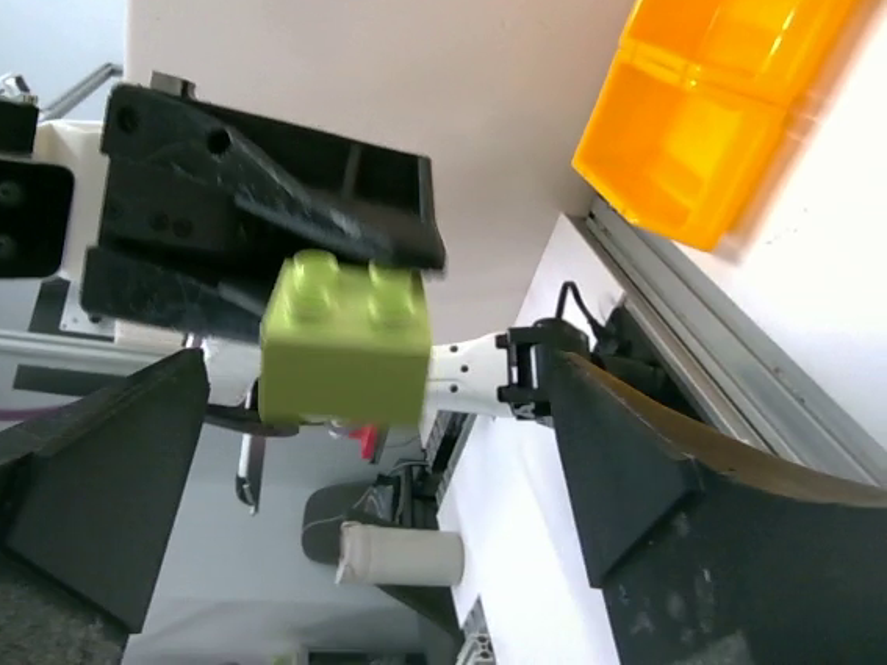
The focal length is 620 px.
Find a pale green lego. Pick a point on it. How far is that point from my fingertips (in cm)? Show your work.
Where the fingertips would meet: at (375, 364), depth ≈ 14.9 cm
Pale green lego: at (346, 332), depth ≈ 11.3 cm
Ahead = object depth - fingertip depth = 11.3 - 14.9 = -3.6 cm
Right of the fingertips ≈ -0.4 cm
Down from the fingertips ≈ -1.0 cm
Total distance = √(ahead² + right² + down²) = √((-3.6)² + (-0.4)² + (-1.0)²) = 3.8 cm
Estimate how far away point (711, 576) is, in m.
0.072
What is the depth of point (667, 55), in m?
0.498
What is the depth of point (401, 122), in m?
0.712
